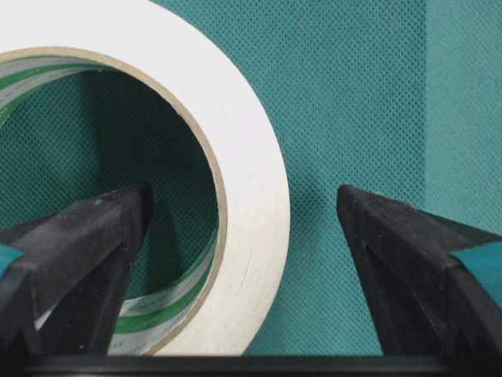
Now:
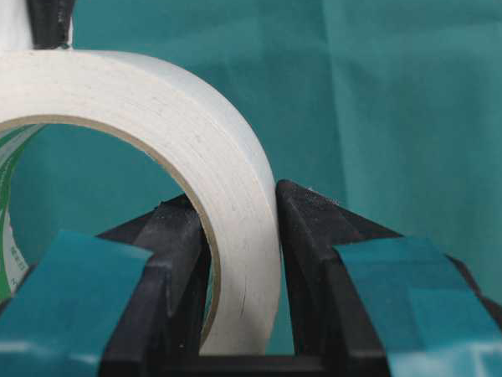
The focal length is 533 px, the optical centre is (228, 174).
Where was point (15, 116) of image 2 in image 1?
moved
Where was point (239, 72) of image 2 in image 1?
out of view
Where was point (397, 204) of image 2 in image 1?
out of view
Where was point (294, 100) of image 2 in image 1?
out of view
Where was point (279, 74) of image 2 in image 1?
out of view
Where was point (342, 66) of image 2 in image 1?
out of view
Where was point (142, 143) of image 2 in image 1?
moved
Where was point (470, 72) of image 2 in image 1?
out of view
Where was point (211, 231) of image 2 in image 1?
moved
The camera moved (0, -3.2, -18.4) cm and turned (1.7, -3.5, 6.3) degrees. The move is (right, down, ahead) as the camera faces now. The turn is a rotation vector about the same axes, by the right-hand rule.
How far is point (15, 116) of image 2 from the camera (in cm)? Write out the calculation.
Same point in image 1: it moved, so can't triangulate
Depth ≈ 12.1 cm
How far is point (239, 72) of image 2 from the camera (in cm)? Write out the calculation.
Same point in image 1: out of view, so can't triangulate
Depth ≈ 37.0 cm
